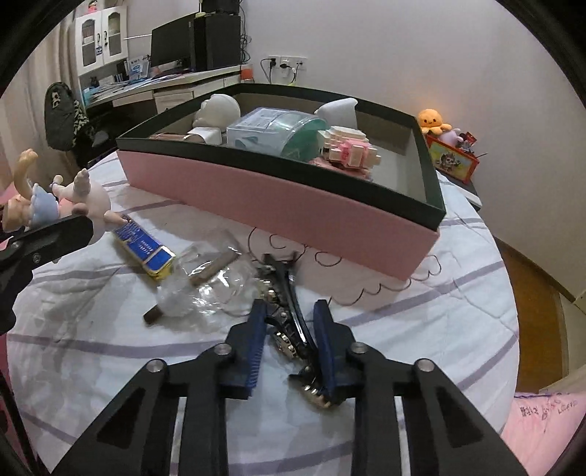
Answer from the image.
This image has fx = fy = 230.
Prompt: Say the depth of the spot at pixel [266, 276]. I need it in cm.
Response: 12.8 centimeters

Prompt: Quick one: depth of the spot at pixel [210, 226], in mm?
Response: 158 millimeters

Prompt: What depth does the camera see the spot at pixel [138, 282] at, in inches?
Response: 4.9 inches

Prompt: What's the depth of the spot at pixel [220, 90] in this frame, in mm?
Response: 257 millimeters

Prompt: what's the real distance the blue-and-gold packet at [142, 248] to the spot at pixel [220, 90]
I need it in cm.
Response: 26.5 centimeters

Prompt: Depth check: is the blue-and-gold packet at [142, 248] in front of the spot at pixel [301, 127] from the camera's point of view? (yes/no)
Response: yes

